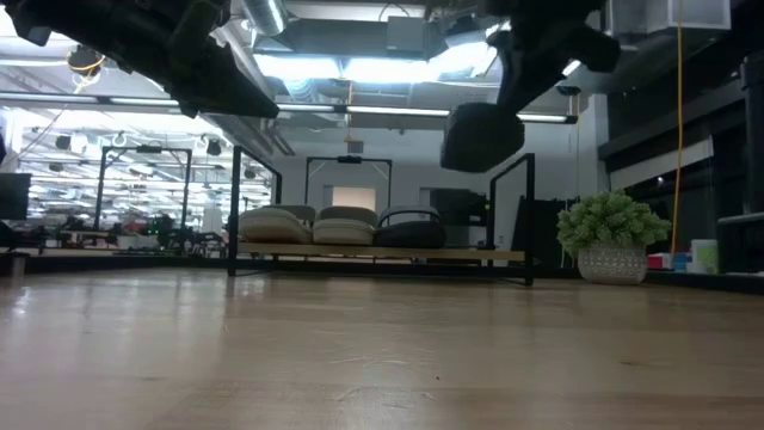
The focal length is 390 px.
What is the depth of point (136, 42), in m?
0.339
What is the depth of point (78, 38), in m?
0.339
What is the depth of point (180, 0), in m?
0.355
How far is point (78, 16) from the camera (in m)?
0.323
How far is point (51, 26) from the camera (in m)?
0.334
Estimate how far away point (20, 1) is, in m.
0.342
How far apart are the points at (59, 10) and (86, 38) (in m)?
0.025
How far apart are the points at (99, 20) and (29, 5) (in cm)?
5.1
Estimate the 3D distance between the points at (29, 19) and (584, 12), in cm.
49.5
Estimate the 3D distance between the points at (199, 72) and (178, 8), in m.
0.059
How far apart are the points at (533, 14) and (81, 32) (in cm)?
41.2
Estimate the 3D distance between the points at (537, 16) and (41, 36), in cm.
45.0
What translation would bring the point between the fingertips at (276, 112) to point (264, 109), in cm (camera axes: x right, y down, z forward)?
-0.9, 0.0, -1.3
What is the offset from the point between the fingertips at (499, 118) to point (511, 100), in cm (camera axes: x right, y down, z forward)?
0.7, -1.5, -1.9
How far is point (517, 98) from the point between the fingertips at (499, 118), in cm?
3.0
